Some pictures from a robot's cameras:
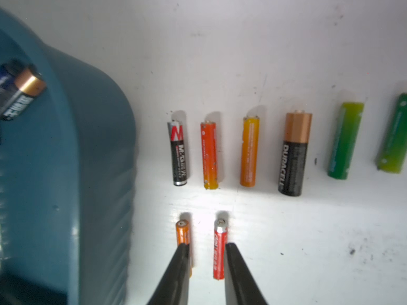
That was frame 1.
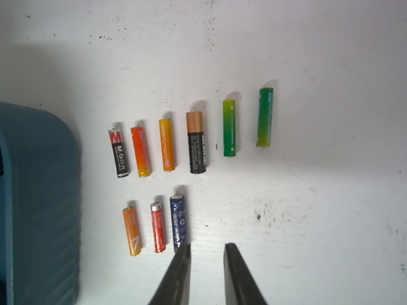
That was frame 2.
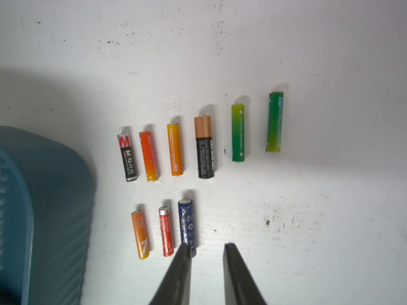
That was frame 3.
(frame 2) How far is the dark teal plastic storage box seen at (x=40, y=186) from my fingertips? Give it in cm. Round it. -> Approx. 12 cm.
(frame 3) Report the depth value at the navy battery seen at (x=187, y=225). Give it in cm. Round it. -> Approx. 16 cm.
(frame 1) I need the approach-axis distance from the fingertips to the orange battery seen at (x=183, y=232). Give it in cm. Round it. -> Approx. 3 cm.
